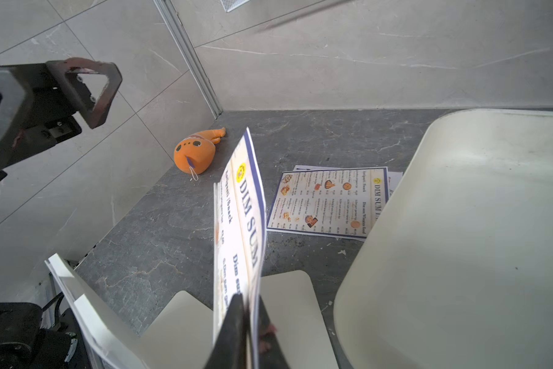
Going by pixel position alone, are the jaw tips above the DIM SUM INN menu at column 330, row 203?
no
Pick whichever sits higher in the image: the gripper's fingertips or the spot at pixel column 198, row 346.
the gripper's fingertips
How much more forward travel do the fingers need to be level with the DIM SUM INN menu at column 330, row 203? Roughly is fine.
approx. 0.26 m
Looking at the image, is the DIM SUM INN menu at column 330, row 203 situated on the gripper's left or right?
right
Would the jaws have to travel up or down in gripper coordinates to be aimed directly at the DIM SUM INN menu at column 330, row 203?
down
